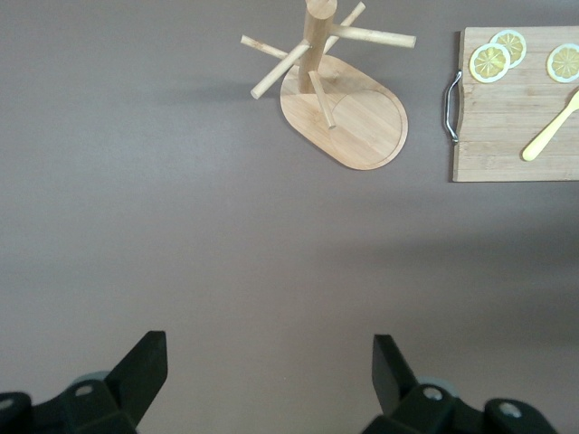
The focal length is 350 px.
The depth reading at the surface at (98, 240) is 23.5 inches.
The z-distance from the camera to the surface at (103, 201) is 23.1 inches.
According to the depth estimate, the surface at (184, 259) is 23.7 inches from the camera.
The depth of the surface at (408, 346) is 24.8 inches.
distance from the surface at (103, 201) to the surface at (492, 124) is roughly 25.7 inches
